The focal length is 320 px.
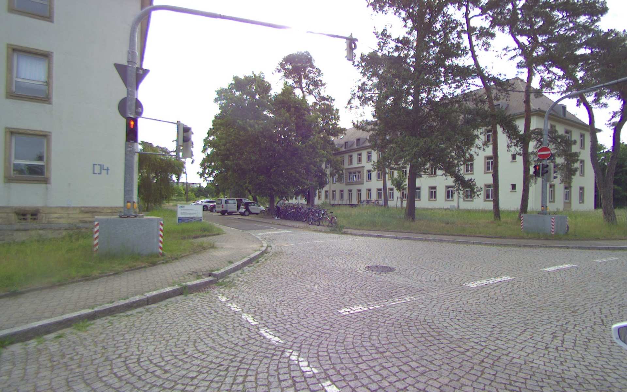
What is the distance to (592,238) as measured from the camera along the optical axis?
45.6 ft

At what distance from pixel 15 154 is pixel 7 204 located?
3.84 m

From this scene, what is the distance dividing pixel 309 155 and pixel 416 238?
1858 centimetres

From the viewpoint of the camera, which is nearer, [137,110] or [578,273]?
[578,273]

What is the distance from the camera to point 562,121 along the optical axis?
41.1m

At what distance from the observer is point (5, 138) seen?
13648mm

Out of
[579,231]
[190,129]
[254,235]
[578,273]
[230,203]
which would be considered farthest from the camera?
[230,203]

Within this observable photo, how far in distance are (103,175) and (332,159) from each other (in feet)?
163

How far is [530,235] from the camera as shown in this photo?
14.6m

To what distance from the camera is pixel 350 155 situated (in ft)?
217

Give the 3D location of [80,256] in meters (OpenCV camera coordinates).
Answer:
(-4.87, 1.16, 6.66)

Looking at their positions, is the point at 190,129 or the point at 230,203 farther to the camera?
the point at 230,203

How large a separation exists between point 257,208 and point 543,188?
1338 inches

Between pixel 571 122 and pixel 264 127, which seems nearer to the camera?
pixel 264 127

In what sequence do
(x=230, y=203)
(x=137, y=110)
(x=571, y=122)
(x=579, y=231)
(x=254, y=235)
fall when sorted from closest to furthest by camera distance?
1. (x=137, y=110)
2. (x=254, y=235)
3. (x=579, y=231)
4. (x=230, y=203)
5. (x=571, y=122)

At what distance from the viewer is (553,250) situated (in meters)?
10.3

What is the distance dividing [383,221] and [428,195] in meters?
33.9

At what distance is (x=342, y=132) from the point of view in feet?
210

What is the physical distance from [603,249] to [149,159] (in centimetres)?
3536

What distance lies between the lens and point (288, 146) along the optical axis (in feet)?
90.2

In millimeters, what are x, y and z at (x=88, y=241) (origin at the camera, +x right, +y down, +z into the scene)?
(-6102, 1105, 8641)

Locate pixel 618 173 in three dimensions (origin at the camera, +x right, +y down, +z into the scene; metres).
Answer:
(69.81, -5.54, 74.25)

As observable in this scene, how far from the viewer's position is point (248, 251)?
9.21 m
